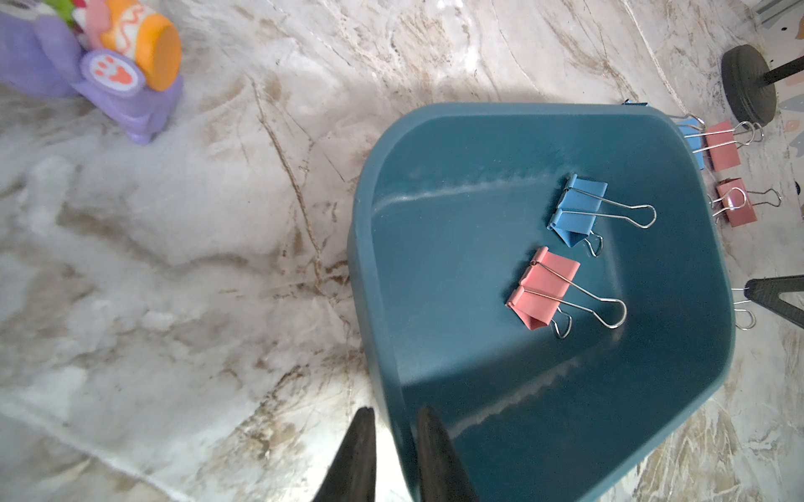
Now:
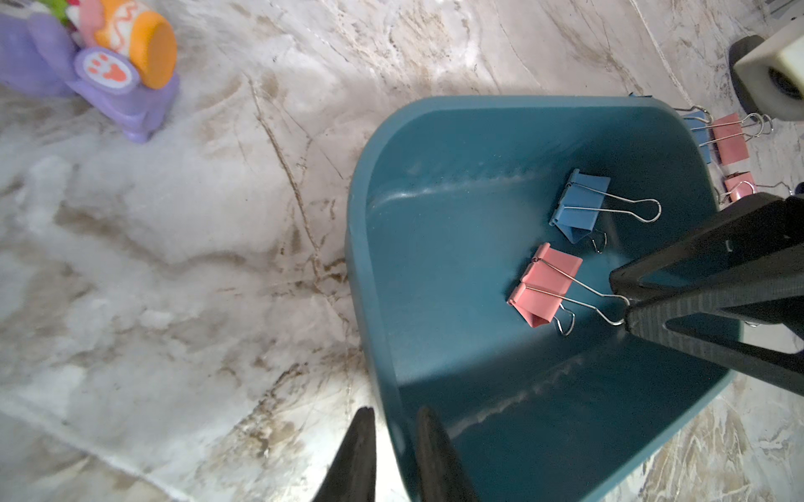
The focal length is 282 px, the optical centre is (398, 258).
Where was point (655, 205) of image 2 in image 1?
[650, 210]
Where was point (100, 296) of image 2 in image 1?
[101, 297]
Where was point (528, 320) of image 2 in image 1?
[526, 323]
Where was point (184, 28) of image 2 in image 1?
[188, 30]
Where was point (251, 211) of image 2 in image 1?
[253, 213]
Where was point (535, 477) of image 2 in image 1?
[533, 478]
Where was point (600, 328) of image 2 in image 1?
[596, 331]
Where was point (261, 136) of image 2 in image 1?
[264, 139]
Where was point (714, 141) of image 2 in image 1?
[707, 148]
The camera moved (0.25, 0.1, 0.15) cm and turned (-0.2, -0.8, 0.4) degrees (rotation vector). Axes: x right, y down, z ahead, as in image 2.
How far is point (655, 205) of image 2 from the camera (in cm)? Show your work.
In image 1: (650, 210)
Lens distortion: small
With the camera's turn undone = (650, 210) rotated by (0.2, 0.8, -0.4) degrees = (657, 207)
Disparity in x = 657 − 655 = 2 px, too small to triangulate
Depth ≈ 20.5 cm
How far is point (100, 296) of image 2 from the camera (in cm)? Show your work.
In image 1: (101, 297)
Lens distortion: small
With the camera's turn undone = (101, 297) rotated by (0.2, 0.8, -0.4) degrees = (110, 297)
Disparity in x = 110 − 100 = 10 px
Pixels from centre = 110 − 398 = -288 px
Depth = (focal length × move right − pixels from centre × move ahead) / disparity = (282 × 0.25 − (-288) × 0.15) / 10 = (70.5 − (-43.2)) / 10 = 113.7 / 10 = 11.4 cm
